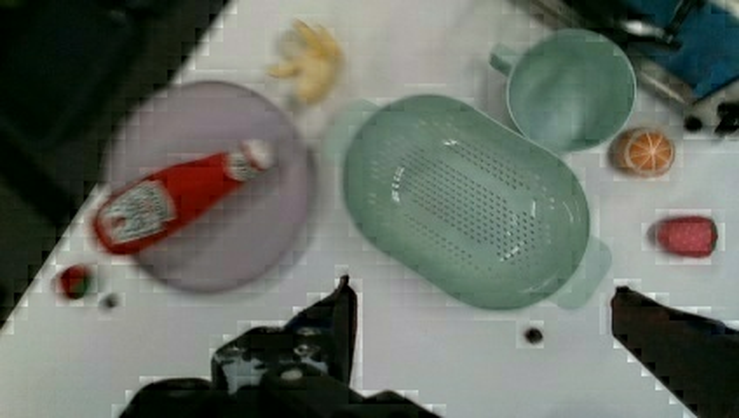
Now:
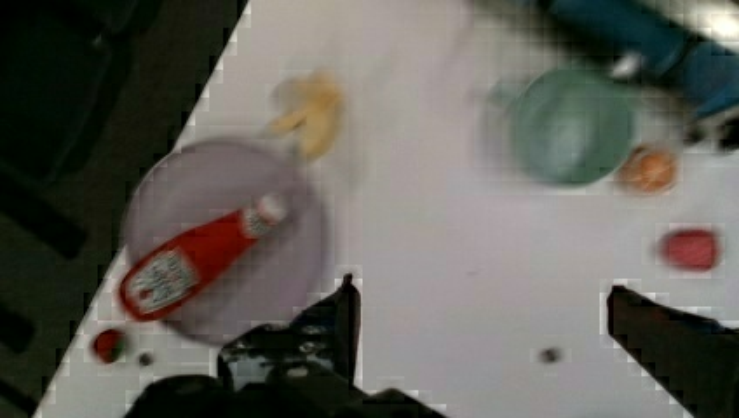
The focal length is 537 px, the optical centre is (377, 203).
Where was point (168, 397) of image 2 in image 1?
on the gripper
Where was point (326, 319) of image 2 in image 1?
on the gripper
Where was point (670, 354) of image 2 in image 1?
on the gripper
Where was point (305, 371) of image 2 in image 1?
on the gripper
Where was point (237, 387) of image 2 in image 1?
on the gripper
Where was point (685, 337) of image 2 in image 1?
on the gripper
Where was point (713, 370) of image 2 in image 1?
on the gripper
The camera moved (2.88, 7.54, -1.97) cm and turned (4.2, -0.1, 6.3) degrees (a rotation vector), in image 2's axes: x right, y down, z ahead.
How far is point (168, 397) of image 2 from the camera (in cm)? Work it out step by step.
Match in image 1: it moves with the camera, so can't triangulate
Estimated depth ≈ 9.4 cm
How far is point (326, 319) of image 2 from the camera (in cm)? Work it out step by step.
Match in image 1: it moves with the camera, so can't triangulate
Estimated depth ≈ 13.0 cm
